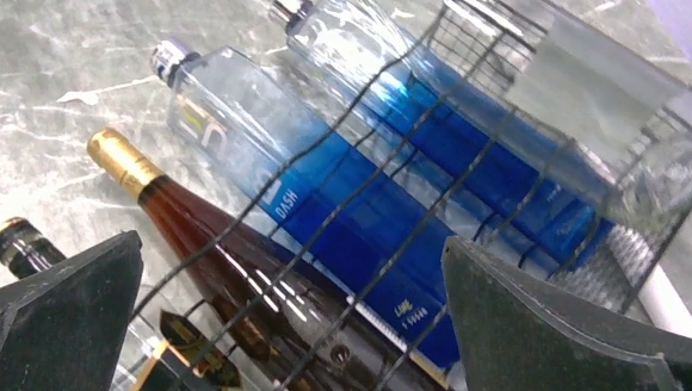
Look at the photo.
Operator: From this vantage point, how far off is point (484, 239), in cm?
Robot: Around 42.1 centimeters.
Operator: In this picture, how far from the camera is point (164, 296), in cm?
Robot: Point (164, 296) sits about 37.9 centimeters away.
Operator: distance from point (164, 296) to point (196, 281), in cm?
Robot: That's roughly 5.2 centimeters.
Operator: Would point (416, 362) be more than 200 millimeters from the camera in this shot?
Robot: yes
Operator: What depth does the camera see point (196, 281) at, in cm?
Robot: Maybe 34.5 centimeters.
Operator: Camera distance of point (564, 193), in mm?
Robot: Depth: 382 millimeters.
